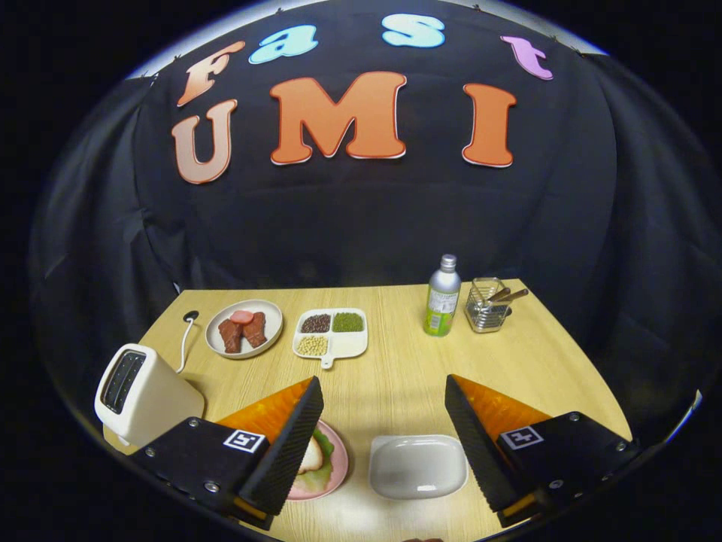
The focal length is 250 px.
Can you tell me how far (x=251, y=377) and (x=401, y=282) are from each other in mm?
545

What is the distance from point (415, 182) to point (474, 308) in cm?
40.1

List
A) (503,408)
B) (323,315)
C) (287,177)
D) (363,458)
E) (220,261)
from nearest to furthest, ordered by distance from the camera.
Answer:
(503,408) → (363,458) → (323,315) → (287,177) → (220,261)

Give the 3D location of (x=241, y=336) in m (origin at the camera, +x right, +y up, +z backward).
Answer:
(-0.280, -0.168, -0.508)

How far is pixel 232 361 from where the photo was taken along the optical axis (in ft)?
1.437

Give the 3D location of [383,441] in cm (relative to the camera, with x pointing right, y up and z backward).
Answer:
(2.6, -28.1, -27.3)

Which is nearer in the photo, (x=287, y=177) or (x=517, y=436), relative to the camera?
(x=517, y=436)

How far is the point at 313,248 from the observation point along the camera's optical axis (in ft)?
2.443

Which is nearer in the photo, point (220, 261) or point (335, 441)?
point (335, 441)

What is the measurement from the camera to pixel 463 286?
2.242 ft

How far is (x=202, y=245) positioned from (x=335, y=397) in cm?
79.2

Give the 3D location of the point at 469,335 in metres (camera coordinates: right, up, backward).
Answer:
(0.233, -0.159, -0.479)

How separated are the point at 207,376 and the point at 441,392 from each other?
1.500ft

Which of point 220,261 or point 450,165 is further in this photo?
point 220,261

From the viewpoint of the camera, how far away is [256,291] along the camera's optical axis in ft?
2.267

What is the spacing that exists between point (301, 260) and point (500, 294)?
58.6 cm

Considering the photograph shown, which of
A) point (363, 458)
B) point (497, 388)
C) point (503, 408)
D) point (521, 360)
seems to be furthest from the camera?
point (521, 360)

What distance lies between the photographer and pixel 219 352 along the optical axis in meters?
0.434

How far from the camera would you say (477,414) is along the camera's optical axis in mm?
85

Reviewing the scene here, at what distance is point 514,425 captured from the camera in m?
0.068

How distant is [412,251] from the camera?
2.368 feet

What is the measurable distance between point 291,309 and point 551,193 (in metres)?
0.848

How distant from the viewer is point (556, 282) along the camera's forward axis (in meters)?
0.675
